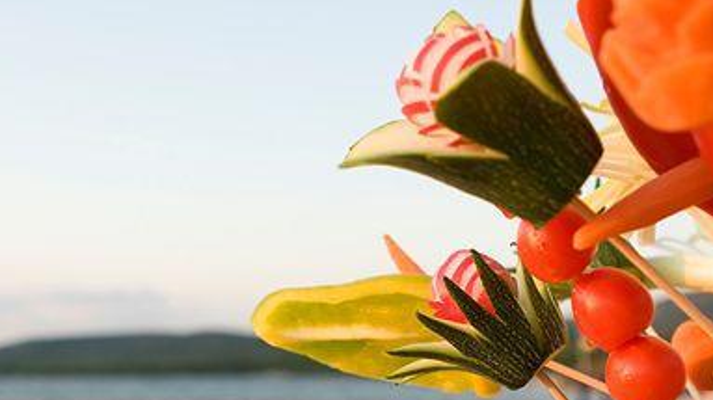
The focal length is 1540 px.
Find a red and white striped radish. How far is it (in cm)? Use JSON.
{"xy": [442, 75], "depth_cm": 46.9}
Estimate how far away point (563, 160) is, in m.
0.440
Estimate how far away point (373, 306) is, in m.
0.585
